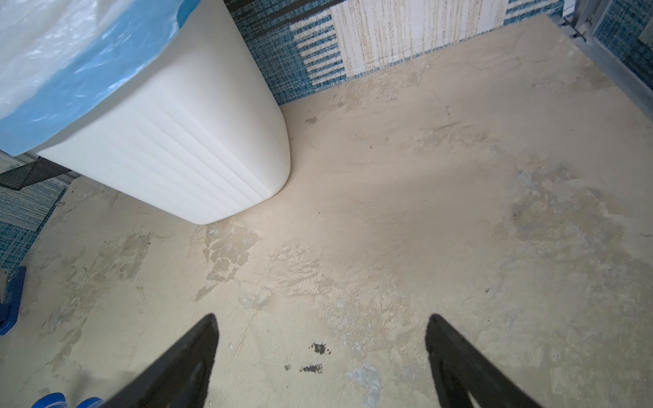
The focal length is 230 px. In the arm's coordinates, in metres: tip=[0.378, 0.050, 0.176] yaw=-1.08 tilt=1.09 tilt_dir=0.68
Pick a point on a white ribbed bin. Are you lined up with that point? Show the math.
White ribbed bin: pixel (184, 140)
Spot straight below the gripper: (379, 350)
Error right in the picture: about -0.143 m
Error up in the picture: about 0.163 m
Picture right, in the arm's axes = (cos(yaw), sin(yaw)) = (cos(-1.08), sin(-1.08)) = (0.471, -0.882)
Picture up, in the arm's axes = (-sin(yaw), cos(yaw)) = (0.882, 0.471)
Move = error right * picture right + error up * picture up = -0.143 * (0.471, -0.882) + 0.163 * (0.882, 0.471) = (0.076, 0.203) m
Goal = tip + move = (0.378, 0.050) + (0.076, 0.203) = (0.454, 0.253) m
Length of the move = sqrt(0.076^2 + 0.203^2) = 0.217 m
Lined up (within 0.02 m)? 0.217 >= 0.02, so no
